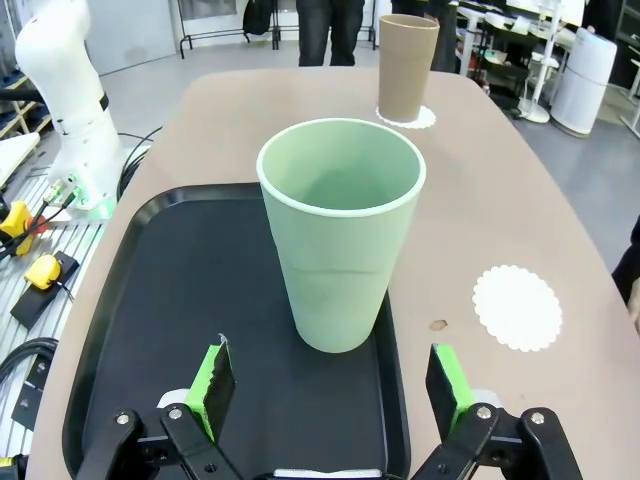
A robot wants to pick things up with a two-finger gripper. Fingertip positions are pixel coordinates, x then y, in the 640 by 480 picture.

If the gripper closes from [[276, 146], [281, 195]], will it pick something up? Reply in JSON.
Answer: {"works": false, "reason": "finger_hits_object"}

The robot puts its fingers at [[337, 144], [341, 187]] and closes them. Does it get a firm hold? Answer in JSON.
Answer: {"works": true}

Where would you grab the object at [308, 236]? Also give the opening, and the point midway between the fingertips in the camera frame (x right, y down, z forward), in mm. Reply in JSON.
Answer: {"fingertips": [[247, 205], [397, 265]], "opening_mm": 90, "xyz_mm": [-3, -10, 187]}

